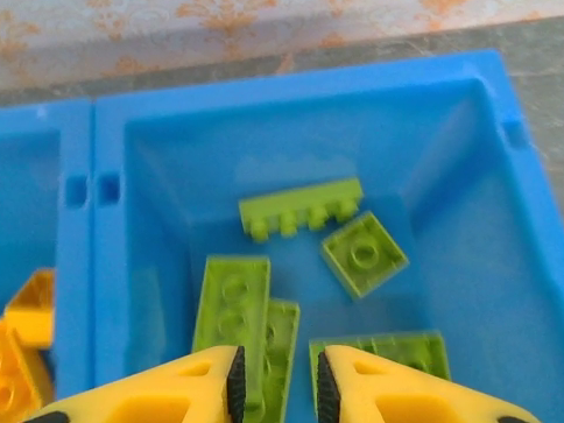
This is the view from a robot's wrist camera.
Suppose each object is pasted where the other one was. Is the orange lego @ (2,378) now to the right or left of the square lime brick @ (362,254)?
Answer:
Right
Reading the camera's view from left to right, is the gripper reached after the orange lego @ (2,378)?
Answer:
Yes
